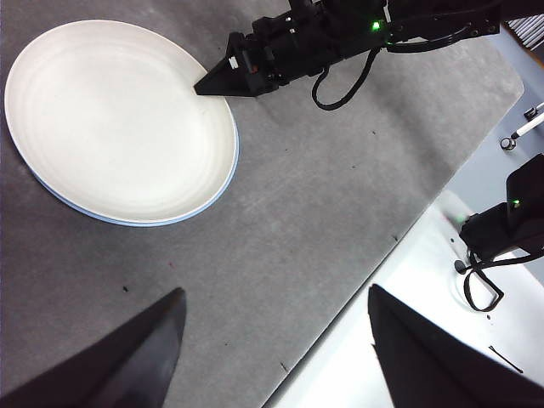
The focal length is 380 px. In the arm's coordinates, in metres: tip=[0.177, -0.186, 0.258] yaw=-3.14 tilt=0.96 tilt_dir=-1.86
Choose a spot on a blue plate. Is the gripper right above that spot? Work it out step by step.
Blue plate: pixel (223, 189)
Going straight down, the gripper lands at: (169, 385)
Gap right in the image ≈ 0.023 m
Gap up in the image ≈ 0.175 m
Image right, in the arm's axes = (cos(yaw), sin(yaw)) = (cos(-3.14), sin(-3.14)) = (-1.000, -0.002)
Image up, in the arm's axes = (-sin(yaw), cos(yaw)) = (0.002, -1.000)
Move = gap right × image right + gap up × image up = 0.023 × (-1.000, -0.002) + 0.175 × (0.002, -1.000) = (-0.023, -0.175) m
Goal = tip + move = (0.177, -0.186) + (-0.023, -0.175) = (0.154, -0.361) m
Distance to move = √((-0.023)² + (-0.175)²) = 0.177 m
Lined up (within 0.02 m)? 0.177 ≥ 0.02, so no
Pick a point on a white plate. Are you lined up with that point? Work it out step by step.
White plate: pixel (120, 119)
Going straight down, the gripper lands at: (169, 385)
Gap right in the image ≈ -0.086 m
Gap up in the image ≈ 0.237 m
Image right, in the arm's axes = (cos(yaw), sin(yaw)) = (cos(-3.14), sin(-3.14)) = (-1.000, -0.002)
Image up, in the arm's axes = (-sin(yaw), cos(yaw)) = (0.002, -1.000)
Move = gap right × image right + gap up × image up = -0.086 × (-1.000, -0.002) + 0.237 × (0.002, -1.000) = (0.086, -0.237) m
Goal = tip + move = (0.177, -0.186) + (0.086, -0.237) = (0.263, -0.423) m
Distance to move = √(0.086² + (-0.237)²) = 0.252 m
Lined up (within 0.02 m)? 0.252 ≥ 0.02, so no
